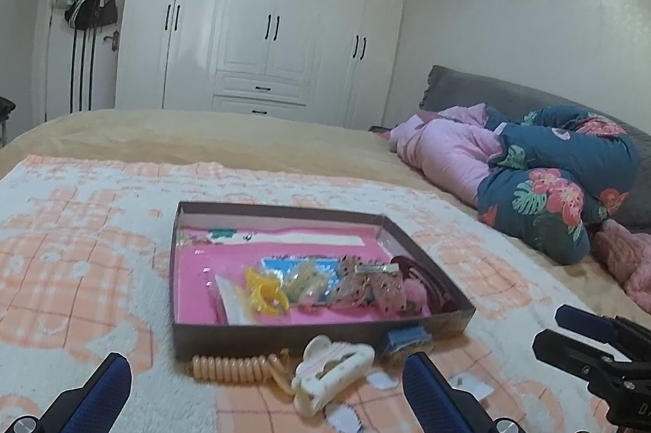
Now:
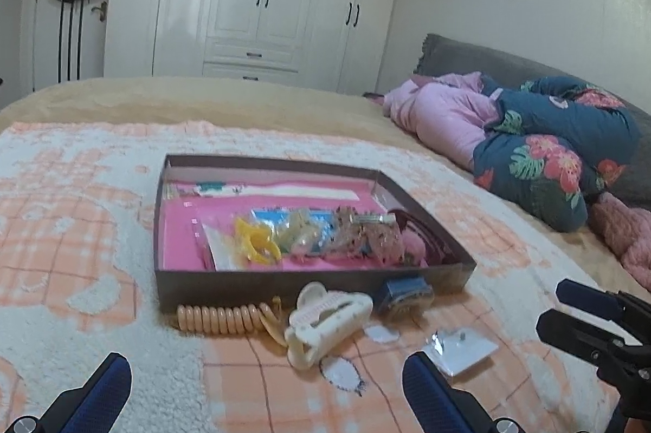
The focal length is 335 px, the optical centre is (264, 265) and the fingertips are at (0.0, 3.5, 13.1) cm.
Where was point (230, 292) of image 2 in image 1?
[241, 343]
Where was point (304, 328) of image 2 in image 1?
[309, 380]
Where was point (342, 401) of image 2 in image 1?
out of view
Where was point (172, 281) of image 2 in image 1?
[186, 332]
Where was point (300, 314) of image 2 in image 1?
[306, 366]
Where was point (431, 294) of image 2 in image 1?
[430, 342]
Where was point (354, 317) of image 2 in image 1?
[357, 368]
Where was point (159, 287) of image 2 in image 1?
[174, 336]
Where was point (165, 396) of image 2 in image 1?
out of view
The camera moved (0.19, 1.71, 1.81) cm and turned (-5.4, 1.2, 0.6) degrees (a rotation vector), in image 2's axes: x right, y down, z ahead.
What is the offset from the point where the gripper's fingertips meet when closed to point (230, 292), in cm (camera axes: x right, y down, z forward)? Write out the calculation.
Same point in image 1: (241, 343)
Lens distortion: too large to triangulate
Estimated depth ≈ 23.2 cm
Right of the camera = (x - centre x) × depth / focal length = (230 - 264) × 23.2 / 335 = -2.4 cm
Down from the camera = (y - centre y) × depth / focal length = (292 - 265) × 23.2 / 335 = 1.9 cm
Offset = (right, down, depth) - fingertips = (-2.4, 1.9, 23.2) - (0.0, 3.5, 13.1) = (-2.4, -1.6, 10.1) cm
If I closed now, would that point be between the fingertips? no
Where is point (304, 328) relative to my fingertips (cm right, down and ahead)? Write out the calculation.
Same point in image 1: (309, 380)
Lens distortion: too large to triangulate
Estimated depth ≈ 20.5 cm
Right of the camera = (x - centre x) × depth / focal length = (304 - 264) × 20.5 / 335 = 2.4 cm
Down from the camera = (y - centre y) × depth / focal length = (328 - 265) × 20.5 / 335 = 3.9 cm
Offset = (right, down, depth) - fingertips = (2.4, 3.9, 20.5) - (0.0, 3.5, 13.1) = (2.4, 0.4, 7.4) cm
If I closed now, would that point be between the fingertips? no
